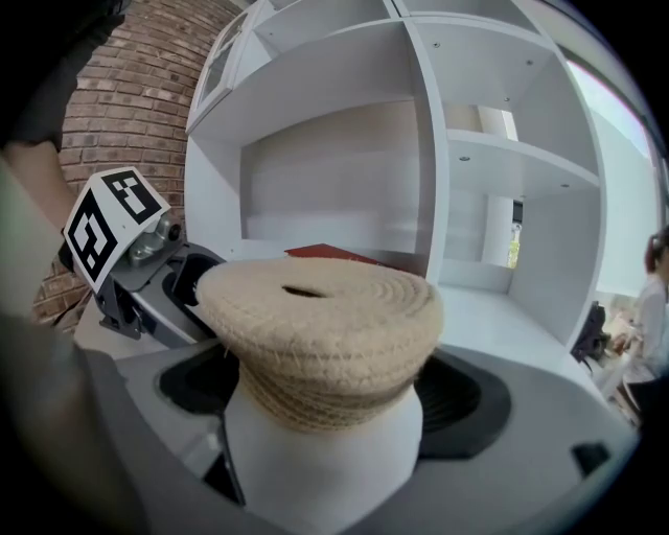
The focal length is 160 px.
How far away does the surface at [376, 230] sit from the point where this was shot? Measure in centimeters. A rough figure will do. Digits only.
50
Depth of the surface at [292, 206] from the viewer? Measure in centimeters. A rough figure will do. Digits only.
61
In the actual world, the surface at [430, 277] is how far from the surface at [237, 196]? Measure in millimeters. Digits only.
757
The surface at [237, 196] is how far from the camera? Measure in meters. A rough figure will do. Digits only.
0.61
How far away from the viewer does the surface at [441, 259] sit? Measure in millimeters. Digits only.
153
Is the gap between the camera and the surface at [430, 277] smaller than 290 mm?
yes
